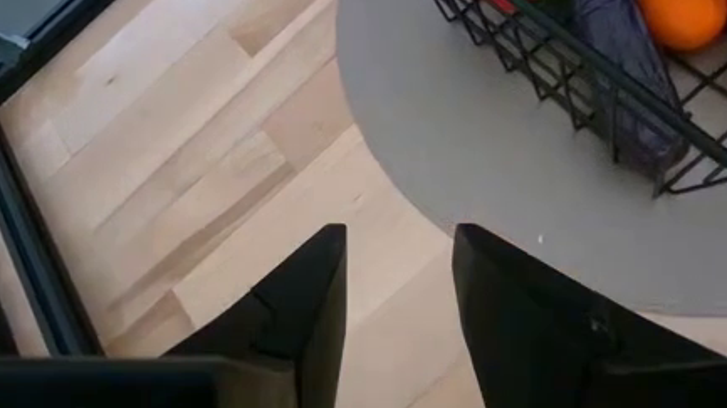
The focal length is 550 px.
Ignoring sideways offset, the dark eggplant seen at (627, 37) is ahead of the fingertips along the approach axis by 152 mm.
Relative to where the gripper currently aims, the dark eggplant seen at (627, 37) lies 117 mm to the right and 24 mm up.
